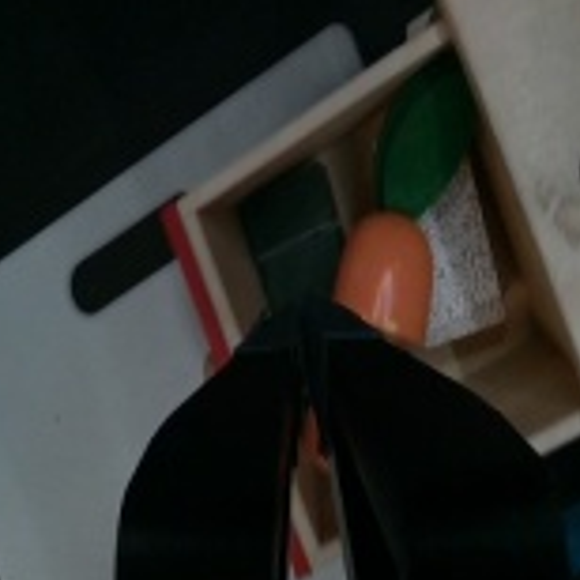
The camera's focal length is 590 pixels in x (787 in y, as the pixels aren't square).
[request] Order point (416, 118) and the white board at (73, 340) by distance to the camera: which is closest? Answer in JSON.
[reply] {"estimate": "point (416, 118)"}
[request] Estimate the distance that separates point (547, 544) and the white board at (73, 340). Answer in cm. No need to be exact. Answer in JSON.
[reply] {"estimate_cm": 29}
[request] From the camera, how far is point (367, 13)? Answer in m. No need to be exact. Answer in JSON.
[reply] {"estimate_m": 0.28}
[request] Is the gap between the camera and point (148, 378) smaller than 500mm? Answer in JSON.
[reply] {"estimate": true}
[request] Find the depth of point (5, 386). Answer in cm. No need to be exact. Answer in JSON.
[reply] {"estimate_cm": 33}
